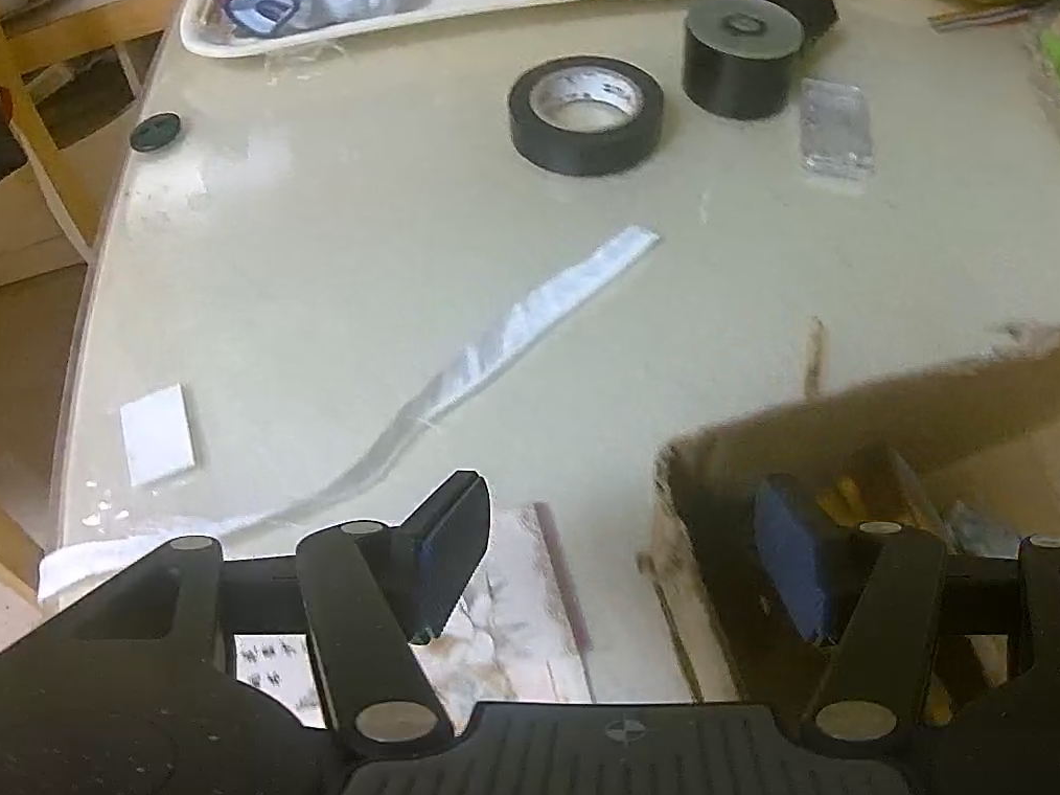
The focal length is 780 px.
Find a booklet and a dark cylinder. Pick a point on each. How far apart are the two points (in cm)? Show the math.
Booklet: pixel (515, 619), depth ≈ 22.2 cm
Dark cylinder: pixel (740, 54), depth ≈ 34.8 cm
Offset in the image plane ≈ 23.1 cm
Depth offset = 34.8 − 22.2 = 12.6 cm
Distance = √(offset in the image plane² + depth offset²) = √(23.1² + 12.6²) = 26.3 cm
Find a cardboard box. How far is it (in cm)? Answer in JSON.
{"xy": [892, 422], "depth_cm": 20.8}
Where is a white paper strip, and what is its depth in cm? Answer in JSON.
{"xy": [515, 327], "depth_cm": 28.8}
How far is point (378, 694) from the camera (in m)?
0.064
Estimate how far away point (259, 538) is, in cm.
23.0
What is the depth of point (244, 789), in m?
0.048
